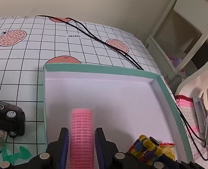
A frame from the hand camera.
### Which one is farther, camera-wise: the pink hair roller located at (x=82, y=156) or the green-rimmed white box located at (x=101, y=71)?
the green-rimmed white box

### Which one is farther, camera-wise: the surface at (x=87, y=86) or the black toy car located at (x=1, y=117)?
the surface at (x=87, y=86)

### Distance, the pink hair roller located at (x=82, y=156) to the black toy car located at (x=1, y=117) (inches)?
3.6 in

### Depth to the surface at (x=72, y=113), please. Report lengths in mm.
113 mm

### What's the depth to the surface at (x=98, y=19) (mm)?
404 mm

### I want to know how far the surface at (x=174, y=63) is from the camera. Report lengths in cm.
42.8 cm

